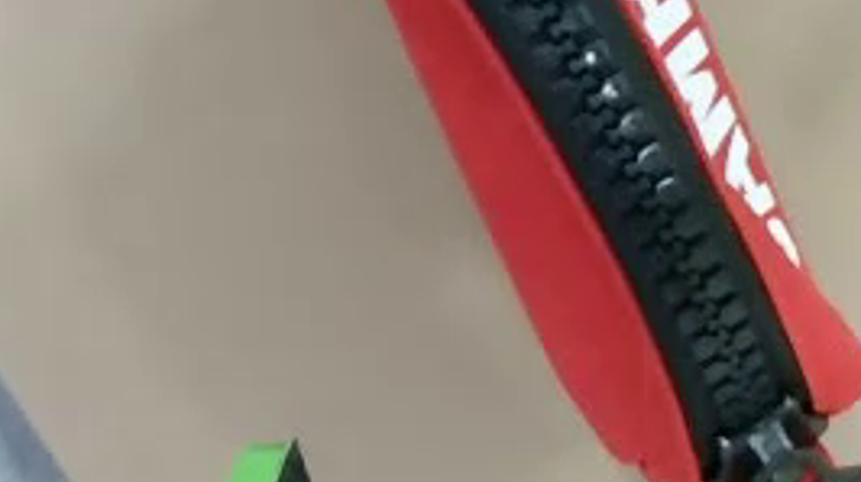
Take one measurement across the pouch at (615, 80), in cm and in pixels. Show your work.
Actual size ≈ 7.3 cm
Opposite edges: (455, 156), (707, 38)
Apparent size = √((707 − 455)² + (156 − 38)²) = 278 px
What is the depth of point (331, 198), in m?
0.332
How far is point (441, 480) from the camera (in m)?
0.347
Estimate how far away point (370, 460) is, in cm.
34.4
